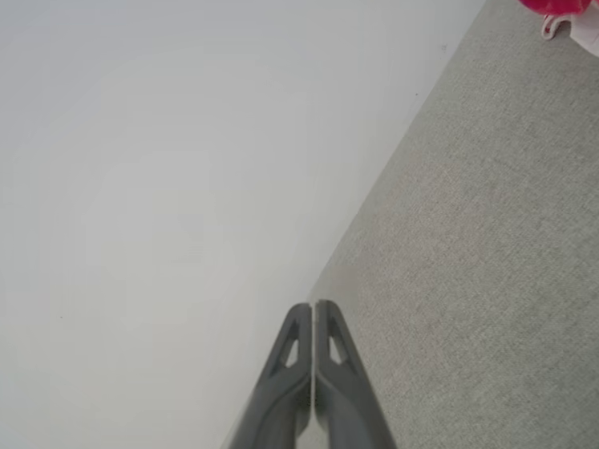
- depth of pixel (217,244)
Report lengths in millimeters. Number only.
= 666
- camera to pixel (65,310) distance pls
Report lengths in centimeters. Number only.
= 69.7
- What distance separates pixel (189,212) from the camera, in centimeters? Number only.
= 63.5
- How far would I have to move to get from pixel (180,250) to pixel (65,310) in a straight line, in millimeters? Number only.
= 246
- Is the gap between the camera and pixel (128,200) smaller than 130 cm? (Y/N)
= Y
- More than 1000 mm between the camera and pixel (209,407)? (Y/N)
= N
